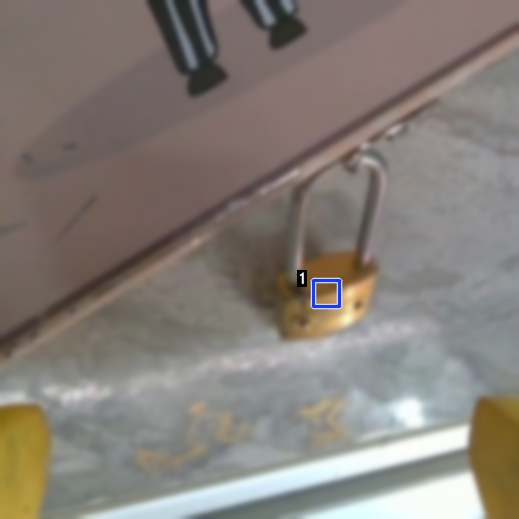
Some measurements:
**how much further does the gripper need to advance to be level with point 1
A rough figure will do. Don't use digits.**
seven centimetres

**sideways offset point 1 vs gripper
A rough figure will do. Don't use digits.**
right by two centimetres

